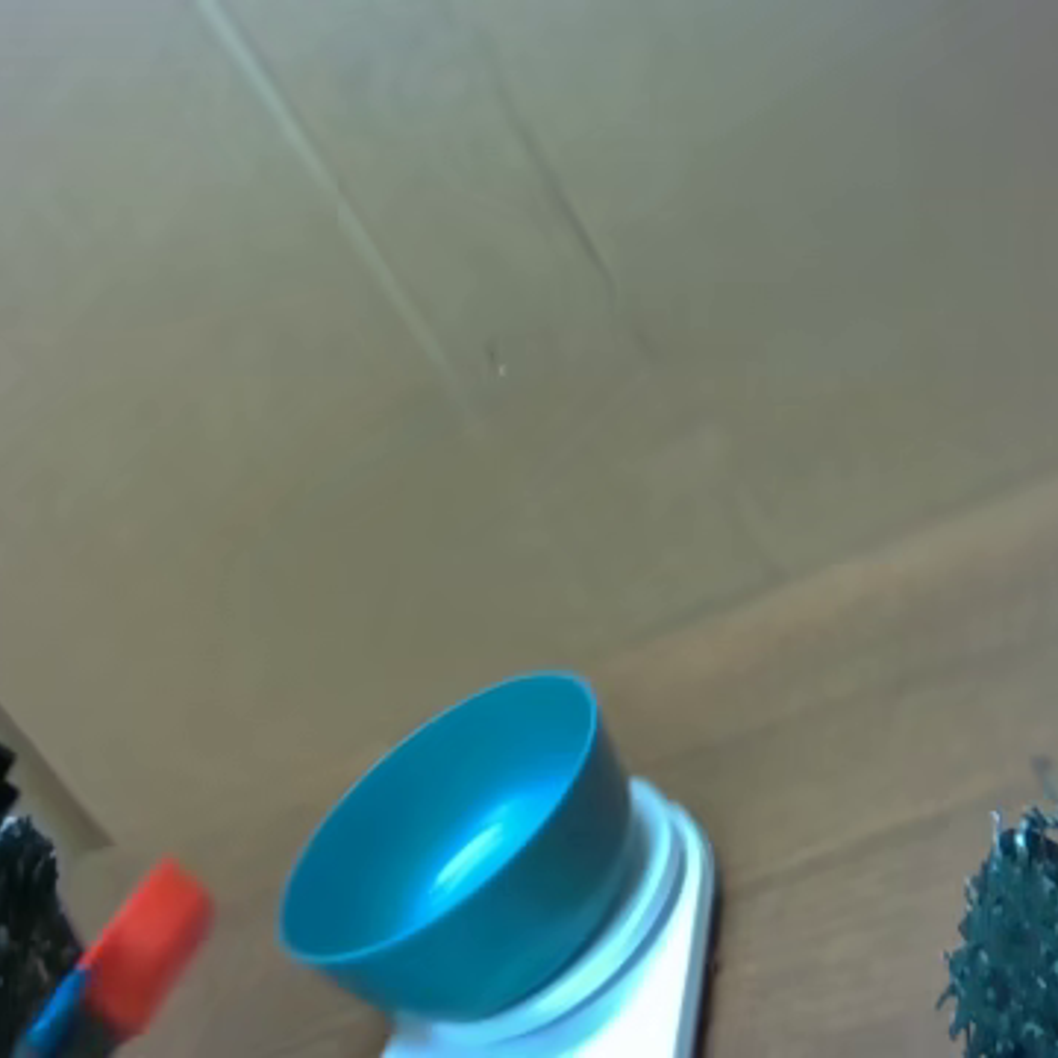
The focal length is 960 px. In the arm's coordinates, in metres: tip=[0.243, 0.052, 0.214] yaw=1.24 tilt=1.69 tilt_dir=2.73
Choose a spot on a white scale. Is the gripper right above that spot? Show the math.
White scale: pixel (621, 1009)
Where the gripper would land: below the image
Error right in the image ≈ -0.084 m
Error up in the image ≈ 0.214 m
Image right, in the arm's axes = (cos(yaw), sin(yaw)) = (cos(1.24), sin(1.24)) = (0.325, 0.946)
Image up, in the arm's axes = (-sin(yaw), cos(yaw)) = (-0.946, 0.325)
Move = error right * image right + error up * image up = -0.084 * (0.325, 0.946) + 0.214 * (-0.946, 0.325) = (-0.230, -0.010) m
Goal = tip + move = (0.243, 0.052) + (-0.230, -0.010) = (0.013, 0.042) m
Distance to move = sqrt((-0.230)^2 + (-0.010)^2) = 0.230 m
Lined up (within 0.02 m)? 0.230 >= 0.02, so no
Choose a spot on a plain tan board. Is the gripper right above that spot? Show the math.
Plain tan board: pixel (921, 665)
Where the gripper would land: below the image
Error right in the image ≈ 0.093 m
Error up in the image ≈ 0.359 m
Image right, in the arm's axes = (cos(yaw), sin(yaw)) = (cos(1.24), sin(1.24)) = (0.325, 0.946)
Image up, in the arm's axes = (-sin(yaw), cos(yaw)) = (-0.946, 0.325)
Move = error right * image right + error up * image up = 0.093 * (0.325, 0.946) + 0.359 * (-0.946, 0.325) = (-0.309, 0.205) m
Goal = tip + move = (0.243, 0.052) + (-0.309, 0.205) = (-0.066, 0.257) m
Distance to move = sqrt((-0.309)^2 + 0.205^2) = 0.371 m
Lined up (within 0.02 m)? 0.371 >= 0.02, so no
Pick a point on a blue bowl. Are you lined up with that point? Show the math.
Blue bowl: pixel (504, 906)
Where the gripper would land: below the image
Error right in the image ≈ -0.096 m
Error up in the image ≈ 0.210 m
Image right, in the arm's axes = (cos(yaw), sin(yaw)) = (cos(1.24), sin(1.24)) = (0.325, 0.946)
Image up, in the arm's axes = (-sin(yaw), cos(yaw)) = (-0.946, 0.325)
Move = error right * image right + error up * image up = -0.096 * (0.325, 0.946) + 0.210 * (-0.946, 0.325) = (-0.230, -0.023) m
Goal = tip + move = (0.243, 0.052) + (-0.230, -0.023) = (0.013, 0.029) m
Distance to move = sqrt((-0.230)^2 + (-0.023)^2) = 0.231 m
Lined up (within 0.02 m)? 0.231 >= 0.02, so no
